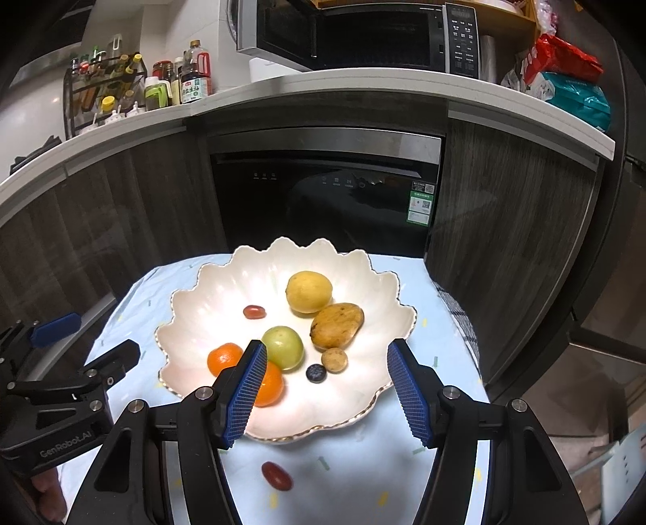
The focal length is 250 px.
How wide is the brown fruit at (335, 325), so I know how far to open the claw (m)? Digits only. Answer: 0.048
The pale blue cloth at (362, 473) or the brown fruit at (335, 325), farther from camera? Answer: brown fruit
